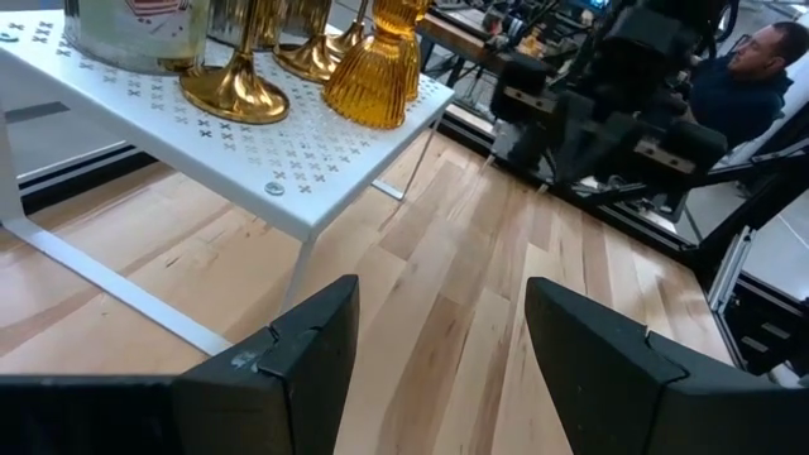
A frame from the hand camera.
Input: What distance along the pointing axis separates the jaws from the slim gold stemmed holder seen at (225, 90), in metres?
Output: 0.171 m
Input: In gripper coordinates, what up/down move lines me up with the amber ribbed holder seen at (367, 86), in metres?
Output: up by 0.053 m
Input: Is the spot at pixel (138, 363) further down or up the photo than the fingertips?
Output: down
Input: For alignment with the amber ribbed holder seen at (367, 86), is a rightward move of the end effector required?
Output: no
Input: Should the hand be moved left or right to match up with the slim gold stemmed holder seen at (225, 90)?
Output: left
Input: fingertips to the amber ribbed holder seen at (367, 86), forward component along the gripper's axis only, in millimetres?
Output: 225 mm
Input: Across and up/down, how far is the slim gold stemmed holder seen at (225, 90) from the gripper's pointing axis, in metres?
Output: left by 0.124 m and up by 0.052 m
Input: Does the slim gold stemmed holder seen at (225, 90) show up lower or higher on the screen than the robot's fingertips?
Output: higher
